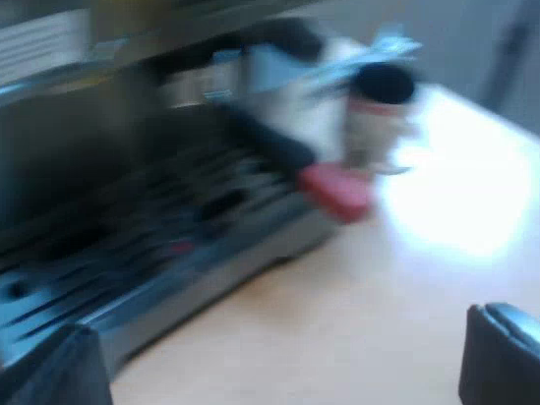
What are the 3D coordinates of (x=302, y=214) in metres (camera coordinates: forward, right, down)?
(0.501, 0.027, 0.010)

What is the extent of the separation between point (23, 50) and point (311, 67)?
1.828 ft

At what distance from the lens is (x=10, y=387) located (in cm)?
9.0

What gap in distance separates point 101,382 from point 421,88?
1.703 ft

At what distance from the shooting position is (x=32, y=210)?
46.1 cm

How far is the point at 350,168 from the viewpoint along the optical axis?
613 millimetres

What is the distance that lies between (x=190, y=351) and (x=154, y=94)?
21.0 centimetres

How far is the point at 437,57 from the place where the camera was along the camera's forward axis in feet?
5.00

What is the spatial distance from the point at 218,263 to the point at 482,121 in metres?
0.44

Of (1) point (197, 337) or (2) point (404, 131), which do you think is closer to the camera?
(1) point (197, 337)

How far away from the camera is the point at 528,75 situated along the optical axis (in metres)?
1.39

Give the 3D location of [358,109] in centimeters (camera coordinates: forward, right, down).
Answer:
(55.9, 8.2, -8.6)

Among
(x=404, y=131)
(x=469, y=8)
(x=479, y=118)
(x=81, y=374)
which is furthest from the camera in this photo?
(x=469, y=8)

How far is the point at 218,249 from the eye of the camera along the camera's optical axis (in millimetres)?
457

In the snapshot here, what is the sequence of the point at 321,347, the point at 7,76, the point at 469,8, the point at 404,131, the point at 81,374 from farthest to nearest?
the point at 469,8 > the point at 404,131 > the point at 321,347 > the point at 7,76 > the point at 81,374

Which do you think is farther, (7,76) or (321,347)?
(321,347)

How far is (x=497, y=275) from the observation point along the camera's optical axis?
53.4cm

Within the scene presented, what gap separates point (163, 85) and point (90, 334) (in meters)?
0.41

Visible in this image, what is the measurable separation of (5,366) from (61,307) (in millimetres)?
51

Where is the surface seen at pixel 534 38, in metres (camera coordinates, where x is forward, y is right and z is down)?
(1.343, 0.581, -0.360)

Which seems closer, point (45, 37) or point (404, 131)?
point (45, 37)

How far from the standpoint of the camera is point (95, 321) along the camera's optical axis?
392 mm

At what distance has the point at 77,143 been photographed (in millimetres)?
463
